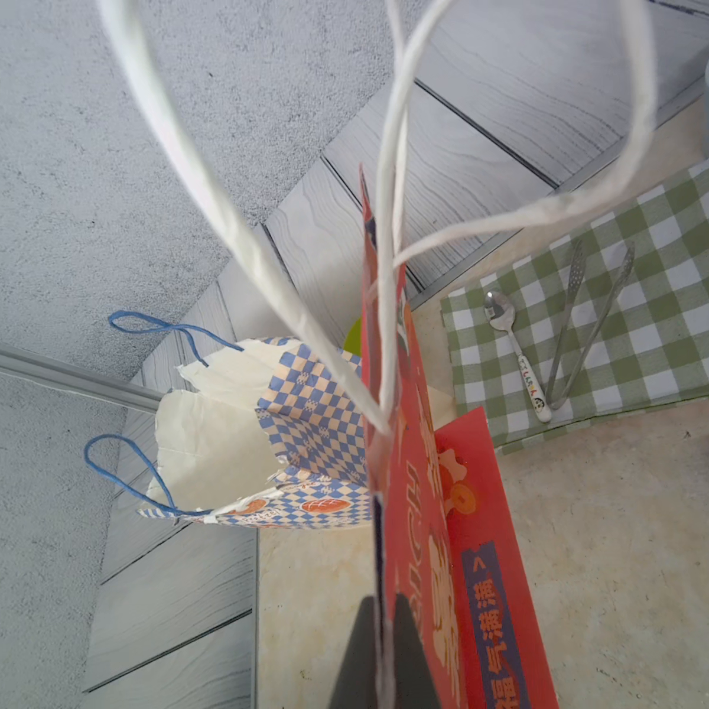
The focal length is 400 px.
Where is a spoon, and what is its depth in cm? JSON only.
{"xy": [497, 306], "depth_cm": 51.1}
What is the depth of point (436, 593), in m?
0.14
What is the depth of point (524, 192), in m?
0.49
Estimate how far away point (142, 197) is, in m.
0.50
